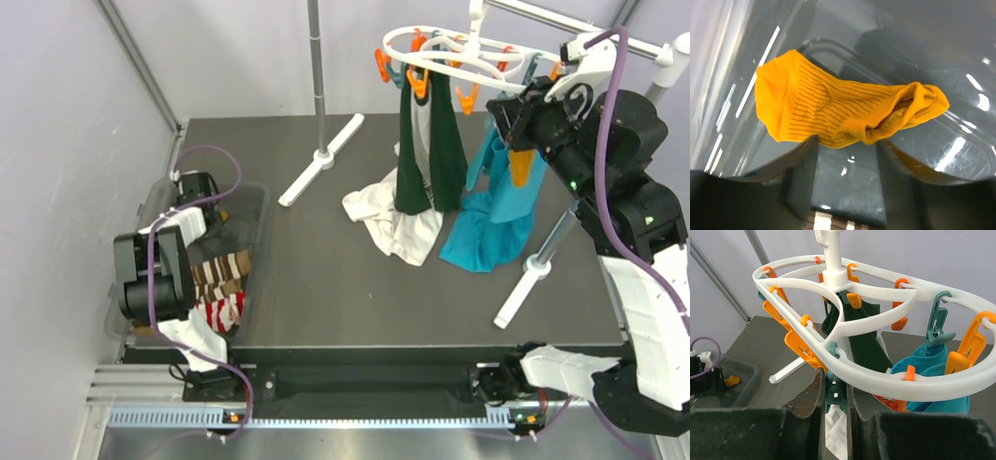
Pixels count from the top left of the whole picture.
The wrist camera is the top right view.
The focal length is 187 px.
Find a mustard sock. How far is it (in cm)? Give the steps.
Position in the image: (833, 112)
Edge pixels: (754, 91), (941, 113)
Apparent size = sqrt((941 - 754)**2 + (113 - 91)**2) = 188 px
Real size ~ 14.0 cm
Distance from the camera = focal length * real size / apparent size = 187 * 14.0 / 188 = 13.9 cm
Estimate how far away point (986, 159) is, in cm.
14.0
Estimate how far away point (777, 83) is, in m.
0.144
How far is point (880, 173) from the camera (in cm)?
13.2
